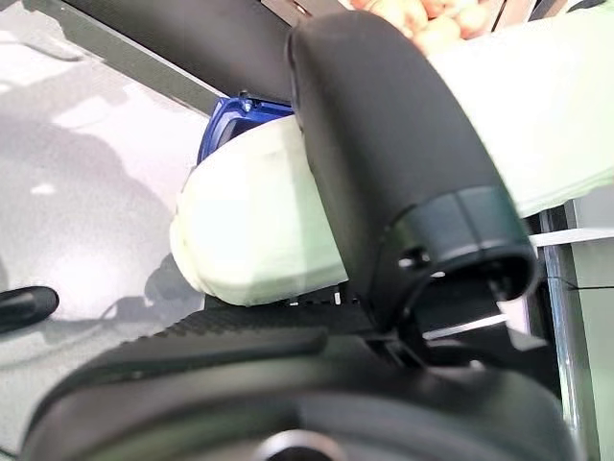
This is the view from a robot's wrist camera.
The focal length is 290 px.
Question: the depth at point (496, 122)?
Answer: The depth is 9.3 cm.

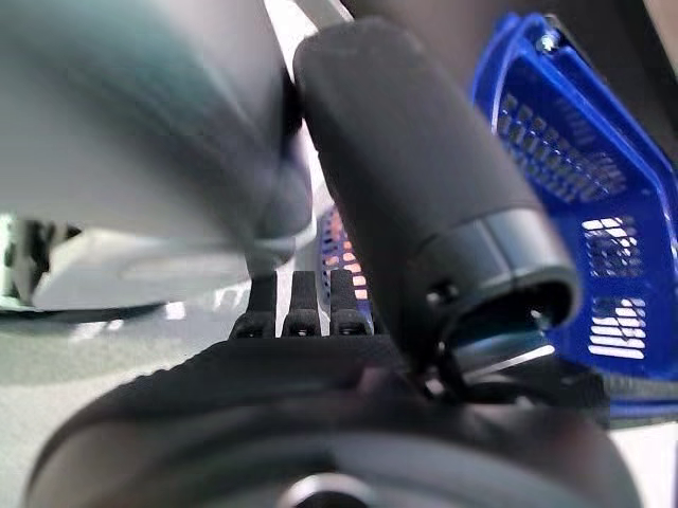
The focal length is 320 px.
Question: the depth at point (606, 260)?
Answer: The depth is 48.7 cm.

